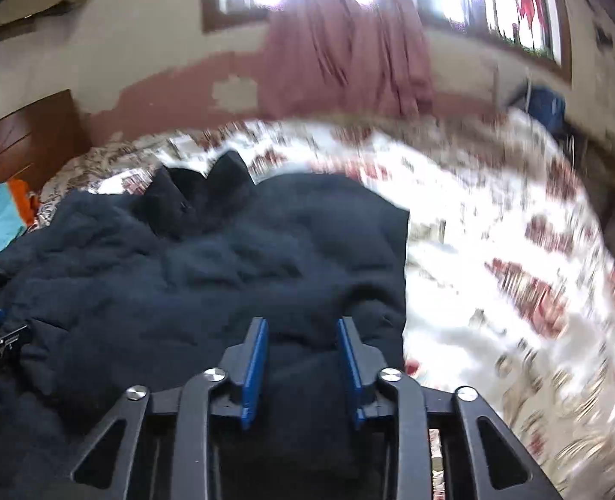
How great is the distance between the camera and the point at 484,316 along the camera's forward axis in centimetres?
19.5

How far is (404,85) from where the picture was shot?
828 millimetres

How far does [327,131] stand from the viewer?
2.594 ft

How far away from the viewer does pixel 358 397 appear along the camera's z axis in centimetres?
7.1

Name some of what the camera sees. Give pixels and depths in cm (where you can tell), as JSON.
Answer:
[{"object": "bedsheet", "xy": [490, 248], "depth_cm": 31.0}, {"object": "jacket", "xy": [211, 269]}]

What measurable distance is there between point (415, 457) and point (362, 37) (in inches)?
43.94

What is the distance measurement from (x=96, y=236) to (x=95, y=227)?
0.052 ft

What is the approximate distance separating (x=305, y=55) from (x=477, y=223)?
2.786ft

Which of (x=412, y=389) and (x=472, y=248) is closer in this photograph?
(x=412, y=389)

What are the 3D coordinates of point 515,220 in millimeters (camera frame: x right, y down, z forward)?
(479, -73, 465)

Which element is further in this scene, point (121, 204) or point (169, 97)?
point (169, 97)

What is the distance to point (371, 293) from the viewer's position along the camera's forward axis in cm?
18.6

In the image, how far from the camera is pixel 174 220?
1.166 ft

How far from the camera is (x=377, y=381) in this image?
0.246 feet

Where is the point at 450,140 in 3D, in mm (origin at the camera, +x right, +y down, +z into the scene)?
(528, -406, 808)

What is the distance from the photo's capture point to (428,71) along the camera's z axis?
2.677 feet

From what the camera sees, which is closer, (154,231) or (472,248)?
(472,248)

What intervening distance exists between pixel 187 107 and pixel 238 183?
99.3 cm
